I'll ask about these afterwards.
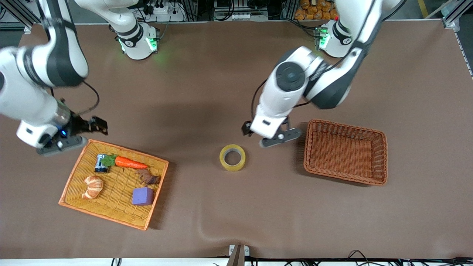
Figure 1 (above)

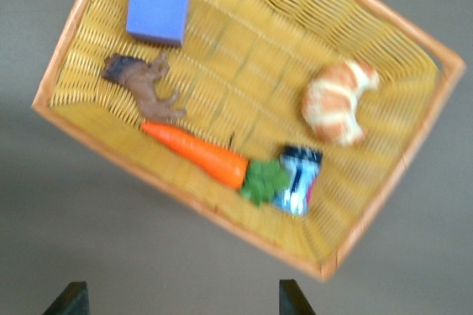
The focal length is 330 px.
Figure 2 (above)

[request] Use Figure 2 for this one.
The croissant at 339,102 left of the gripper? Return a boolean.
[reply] False
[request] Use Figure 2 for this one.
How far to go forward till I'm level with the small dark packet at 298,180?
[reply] 21.4 centimetres.
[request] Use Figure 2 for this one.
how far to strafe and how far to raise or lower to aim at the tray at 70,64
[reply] Left 13.3 centimetres, then up 14.7 centimetres.
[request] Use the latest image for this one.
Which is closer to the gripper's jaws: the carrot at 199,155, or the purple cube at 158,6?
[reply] The carrot.
